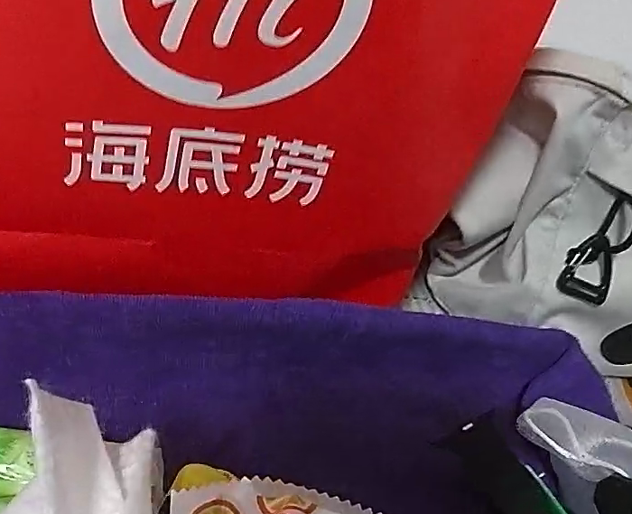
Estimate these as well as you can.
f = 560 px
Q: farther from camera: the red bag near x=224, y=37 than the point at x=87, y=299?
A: No
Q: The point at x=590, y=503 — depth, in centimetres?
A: 19.6 cm, roughly.
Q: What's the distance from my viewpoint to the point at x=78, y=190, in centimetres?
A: I'd say 19.0 cm.
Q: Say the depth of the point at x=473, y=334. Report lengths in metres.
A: Estimated at 0.269 m.
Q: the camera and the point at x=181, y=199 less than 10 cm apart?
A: No
